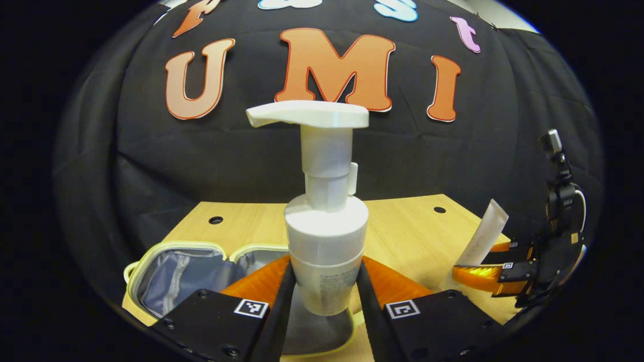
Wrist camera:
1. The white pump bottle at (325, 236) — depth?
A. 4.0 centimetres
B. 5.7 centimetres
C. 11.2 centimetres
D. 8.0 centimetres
D. 8.0 centimetres
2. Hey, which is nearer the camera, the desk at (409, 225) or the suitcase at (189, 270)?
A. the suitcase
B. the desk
A. the suitcase
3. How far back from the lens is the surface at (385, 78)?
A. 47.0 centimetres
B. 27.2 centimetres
A. 47.0 centimetres
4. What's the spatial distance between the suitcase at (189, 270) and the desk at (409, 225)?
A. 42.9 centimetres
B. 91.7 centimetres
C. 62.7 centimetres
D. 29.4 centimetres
C. 62.7 centimetres
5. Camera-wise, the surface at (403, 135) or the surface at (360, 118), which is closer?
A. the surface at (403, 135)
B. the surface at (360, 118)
B. the surface at (360, 118)
